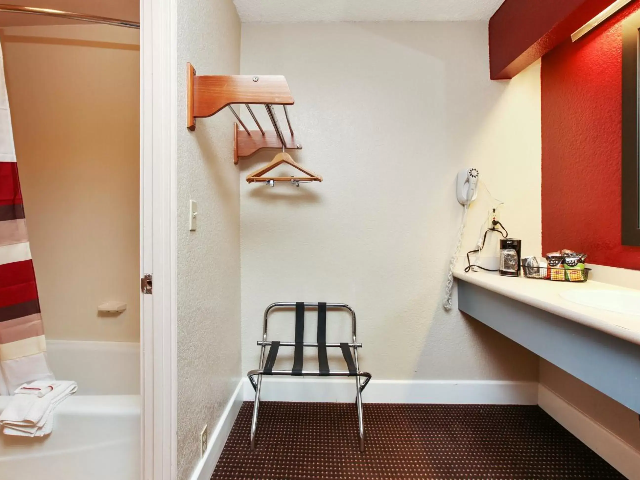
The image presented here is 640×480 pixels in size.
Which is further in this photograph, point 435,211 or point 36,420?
point 435,211

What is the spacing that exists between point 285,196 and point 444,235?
40.7 inches

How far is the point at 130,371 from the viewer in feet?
5.55

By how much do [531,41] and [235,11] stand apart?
1.60 m

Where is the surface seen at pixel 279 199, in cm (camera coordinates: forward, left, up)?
(176, 26, 25)

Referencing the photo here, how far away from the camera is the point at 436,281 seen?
5.82 ft

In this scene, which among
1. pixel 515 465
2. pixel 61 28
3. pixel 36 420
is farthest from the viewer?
pixel 61 28

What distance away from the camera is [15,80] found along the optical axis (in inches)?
64.8

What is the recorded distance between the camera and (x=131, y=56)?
167cm

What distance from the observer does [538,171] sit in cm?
178

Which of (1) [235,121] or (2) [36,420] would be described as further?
(1) [235,121]

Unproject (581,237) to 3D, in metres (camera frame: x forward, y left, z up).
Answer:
(1.53, -1.40, 0.01)

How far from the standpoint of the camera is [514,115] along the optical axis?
5.77ft

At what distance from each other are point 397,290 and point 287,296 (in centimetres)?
70

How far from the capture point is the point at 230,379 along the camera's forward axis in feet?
5.10

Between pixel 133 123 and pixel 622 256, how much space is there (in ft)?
8.85

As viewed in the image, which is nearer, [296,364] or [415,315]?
[296,364]

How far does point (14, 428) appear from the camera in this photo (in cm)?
96

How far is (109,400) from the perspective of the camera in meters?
1.03

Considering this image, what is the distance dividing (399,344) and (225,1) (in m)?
2.19

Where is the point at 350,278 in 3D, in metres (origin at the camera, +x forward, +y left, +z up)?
(1.78, -0.19, -0.24)

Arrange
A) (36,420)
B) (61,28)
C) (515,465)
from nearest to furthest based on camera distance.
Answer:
(36,420)
(515,465)
(61,28)

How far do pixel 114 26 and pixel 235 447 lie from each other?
8.15 ft
